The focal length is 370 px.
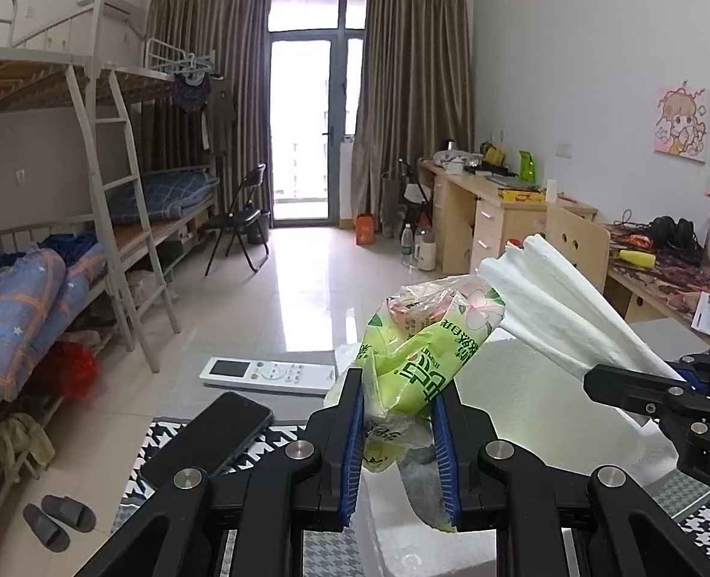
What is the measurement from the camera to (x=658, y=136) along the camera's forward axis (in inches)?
41.73

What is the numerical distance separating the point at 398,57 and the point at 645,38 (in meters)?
2.423

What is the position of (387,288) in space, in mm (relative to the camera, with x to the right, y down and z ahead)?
(218, -1, 2463)

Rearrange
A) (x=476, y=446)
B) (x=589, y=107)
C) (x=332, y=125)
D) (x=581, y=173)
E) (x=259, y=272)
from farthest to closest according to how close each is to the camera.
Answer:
(x=332, y=125) → (x=259, y=272) → (x=581, y=173) → (x=589, y=107) → (x=476, y=446)

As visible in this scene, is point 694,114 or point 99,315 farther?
point 99,315

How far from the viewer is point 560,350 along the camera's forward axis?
0.157 metres

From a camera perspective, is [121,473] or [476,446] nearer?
[476,446]

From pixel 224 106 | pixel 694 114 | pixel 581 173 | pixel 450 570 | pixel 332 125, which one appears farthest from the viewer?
pixel 332 125

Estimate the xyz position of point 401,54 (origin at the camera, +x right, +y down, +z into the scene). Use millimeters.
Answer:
(379, -2180, 2956)

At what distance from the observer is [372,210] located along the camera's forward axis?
345.7 cm

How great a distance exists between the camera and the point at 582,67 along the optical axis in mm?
1485

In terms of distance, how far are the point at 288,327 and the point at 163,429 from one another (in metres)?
1.640

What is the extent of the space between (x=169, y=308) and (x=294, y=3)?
3107 millimetres

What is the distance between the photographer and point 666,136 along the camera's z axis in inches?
39.75

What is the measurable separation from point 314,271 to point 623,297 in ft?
6.931

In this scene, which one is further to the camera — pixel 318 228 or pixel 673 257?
pixel 318 228

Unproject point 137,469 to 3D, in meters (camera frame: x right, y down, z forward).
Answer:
(-0.238, 0.191, 0.315)

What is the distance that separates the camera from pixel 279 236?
3.481 metres

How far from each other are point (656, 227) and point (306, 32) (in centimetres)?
345.7

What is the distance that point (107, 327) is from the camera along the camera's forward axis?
175.0cm

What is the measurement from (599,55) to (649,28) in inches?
16.11

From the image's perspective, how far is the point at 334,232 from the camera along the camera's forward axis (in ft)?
11.808

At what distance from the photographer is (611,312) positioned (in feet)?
0.468
